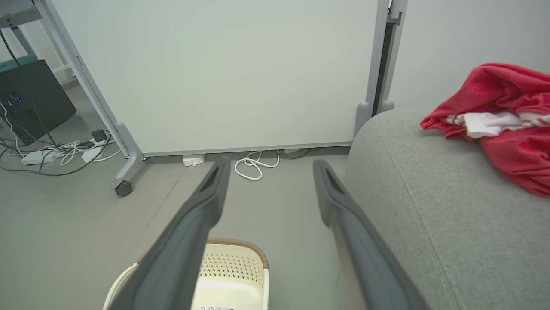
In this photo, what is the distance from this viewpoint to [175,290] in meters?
0.054

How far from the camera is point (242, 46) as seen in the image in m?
0.631

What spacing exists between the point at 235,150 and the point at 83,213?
24.84 inches

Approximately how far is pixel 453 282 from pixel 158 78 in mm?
858

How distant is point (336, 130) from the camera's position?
2.581ft

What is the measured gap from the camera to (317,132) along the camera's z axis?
2.614 ft

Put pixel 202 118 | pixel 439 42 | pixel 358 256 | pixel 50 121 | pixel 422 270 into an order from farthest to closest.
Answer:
pixel 50 121, pixel 202 118, pixel 439 42, pixel 422 270, pixel 358 256

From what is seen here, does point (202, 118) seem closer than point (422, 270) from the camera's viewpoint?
No

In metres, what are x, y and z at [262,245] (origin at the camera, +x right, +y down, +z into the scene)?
(-0.031, 0.264, 0.598)

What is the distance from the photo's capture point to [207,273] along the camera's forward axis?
51.5 centimetres

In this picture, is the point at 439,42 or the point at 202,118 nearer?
the point at 439,42

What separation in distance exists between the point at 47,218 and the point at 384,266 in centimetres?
118.8

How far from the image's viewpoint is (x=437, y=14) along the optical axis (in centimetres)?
53.6

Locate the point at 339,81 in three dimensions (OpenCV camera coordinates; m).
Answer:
(0.212, -0.233, 0.673)

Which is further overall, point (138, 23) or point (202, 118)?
point (202, 118)

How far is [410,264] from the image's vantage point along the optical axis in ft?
0.746

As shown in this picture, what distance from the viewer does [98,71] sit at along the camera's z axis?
70.9 centimetres

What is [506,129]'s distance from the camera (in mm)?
250

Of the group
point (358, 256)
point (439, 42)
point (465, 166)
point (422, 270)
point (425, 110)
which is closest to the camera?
point (358, 256)

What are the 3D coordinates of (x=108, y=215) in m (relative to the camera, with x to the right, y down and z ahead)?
(-0.609, 0.229, 0.755)

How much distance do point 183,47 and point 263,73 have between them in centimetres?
25.9

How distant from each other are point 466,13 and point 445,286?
701 millimetres

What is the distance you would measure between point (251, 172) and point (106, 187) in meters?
0.640
